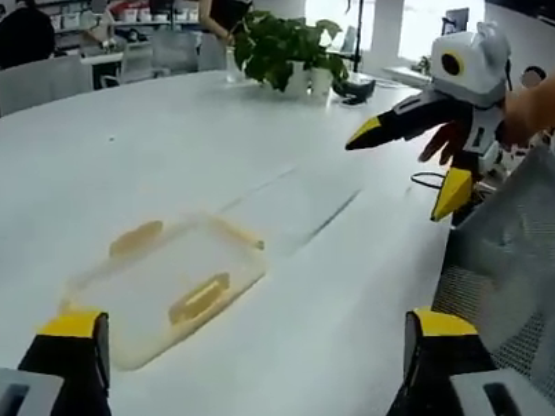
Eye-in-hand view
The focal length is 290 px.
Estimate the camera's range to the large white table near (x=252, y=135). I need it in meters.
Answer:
roughly 0.570 meters
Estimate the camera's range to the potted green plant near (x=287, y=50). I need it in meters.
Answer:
roughly 0.745 meters
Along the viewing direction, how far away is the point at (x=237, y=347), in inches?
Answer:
roughly 8.0 inches
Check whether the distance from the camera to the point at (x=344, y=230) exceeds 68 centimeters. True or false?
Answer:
false
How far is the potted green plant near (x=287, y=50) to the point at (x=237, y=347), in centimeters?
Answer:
roughly 77.6 centimeters
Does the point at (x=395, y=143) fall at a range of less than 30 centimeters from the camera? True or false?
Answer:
false
